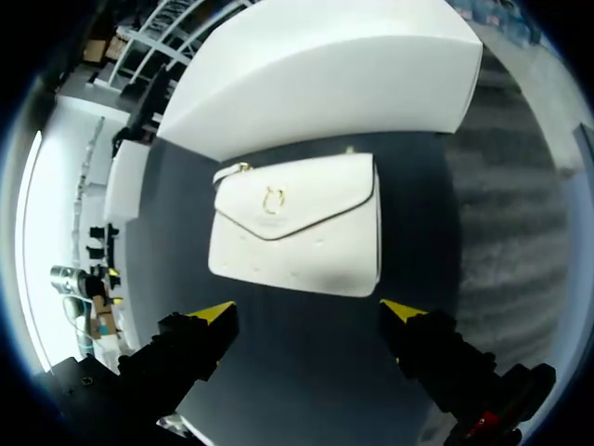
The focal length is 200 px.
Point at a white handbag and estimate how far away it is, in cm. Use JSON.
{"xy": [298, 225], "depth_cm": 17.7}
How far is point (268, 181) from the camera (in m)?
0.20
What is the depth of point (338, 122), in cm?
20.8
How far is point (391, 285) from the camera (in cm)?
19.7
